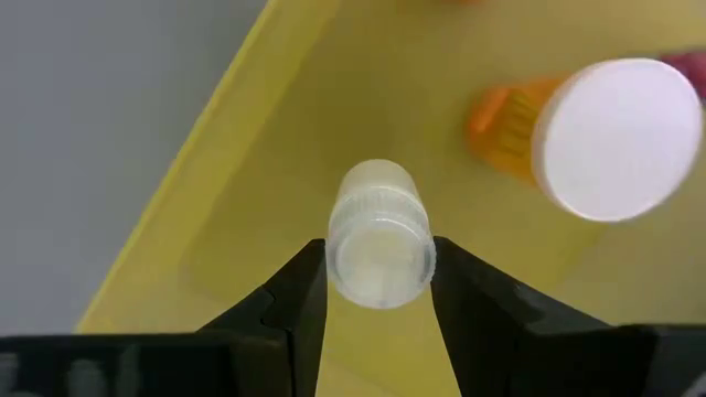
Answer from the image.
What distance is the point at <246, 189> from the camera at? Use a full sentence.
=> The picture puts the point at <246, 189> at a depth of 0.168 m.
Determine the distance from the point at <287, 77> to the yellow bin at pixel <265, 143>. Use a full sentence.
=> The segment joining the point at <287, 77> and the yellow bin at pixel <265, 143> has a length of 0.031 m.
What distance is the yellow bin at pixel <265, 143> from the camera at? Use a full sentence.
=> The z-distance from the camera to the yellow bin at pixel <265, 143> is 0.163 m.
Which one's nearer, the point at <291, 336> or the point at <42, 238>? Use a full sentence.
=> Between the point at <291, 336> and the point at <42, 238>, the one that comes first in depth is the point at <291, 336>.
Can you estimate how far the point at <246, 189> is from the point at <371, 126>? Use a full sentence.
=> Going straight from the point at <371, 126> to the point at <246, 189> covers 0.065 m.
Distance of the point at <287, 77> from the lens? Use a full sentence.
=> As far as I can tell, the point at <287, 77> is 0.156 m from the camera.
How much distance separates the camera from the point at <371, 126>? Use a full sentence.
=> Along the camera's viewing axis, the point at <371, 126> is 0.161 m out.
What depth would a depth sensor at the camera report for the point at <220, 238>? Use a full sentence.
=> From where the picture was taken, the point at <220, 238> is about 0.175 m away.
